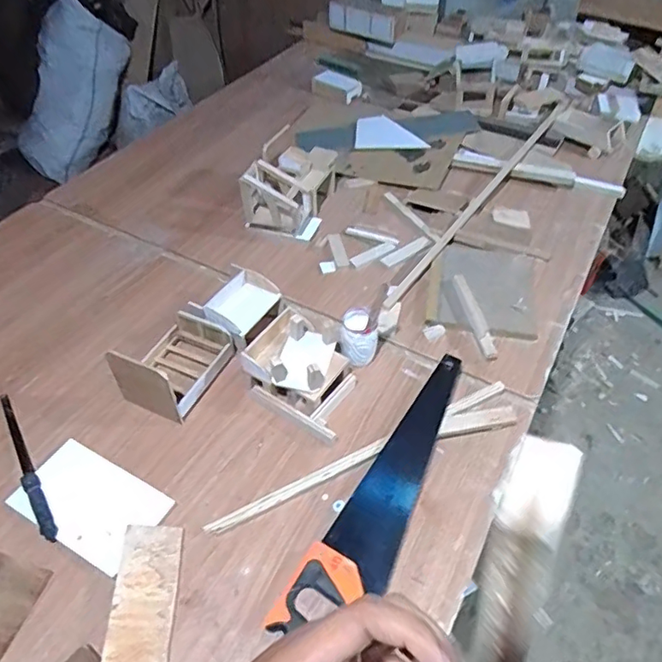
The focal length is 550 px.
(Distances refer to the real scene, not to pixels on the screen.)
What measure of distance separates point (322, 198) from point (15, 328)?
717 mm

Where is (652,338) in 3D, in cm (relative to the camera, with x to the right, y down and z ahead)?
(118.5, 2.7, 201.3)

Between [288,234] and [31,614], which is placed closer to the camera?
[31,614]

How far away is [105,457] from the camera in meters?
0.831

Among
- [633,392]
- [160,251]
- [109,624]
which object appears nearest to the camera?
[109,624]

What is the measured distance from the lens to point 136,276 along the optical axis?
1125 mm

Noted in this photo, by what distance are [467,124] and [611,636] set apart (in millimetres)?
1353

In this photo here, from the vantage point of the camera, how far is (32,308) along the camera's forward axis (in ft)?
3.354

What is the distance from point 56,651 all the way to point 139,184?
1.014 meters

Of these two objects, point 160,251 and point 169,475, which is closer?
point 169,475

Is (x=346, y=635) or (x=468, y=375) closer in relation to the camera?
(x=346, y=635)

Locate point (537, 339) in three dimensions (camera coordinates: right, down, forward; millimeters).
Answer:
(381, 17, 1006)

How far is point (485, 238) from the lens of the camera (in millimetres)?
1189

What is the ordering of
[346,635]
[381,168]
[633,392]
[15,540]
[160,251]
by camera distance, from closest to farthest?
[346,635] < [15,540] < [160,251] < [381,168] < [633,392]

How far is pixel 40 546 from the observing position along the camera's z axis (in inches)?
28.69

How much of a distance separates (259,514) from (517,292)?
64.8cm

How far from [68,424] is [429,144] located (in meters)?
1.107

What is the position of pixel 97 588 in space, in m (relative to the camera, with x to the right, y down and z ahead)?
(-0.301, 0.332, 0.705)

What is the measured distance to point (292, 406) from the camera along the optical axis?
35.21 inches

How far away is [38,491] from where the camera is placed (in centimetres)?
76.5

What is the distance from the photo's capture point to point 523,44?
1.715 m

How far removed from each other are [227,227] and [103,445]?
0.556 m

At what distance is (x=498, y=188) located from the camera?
52.70 inches
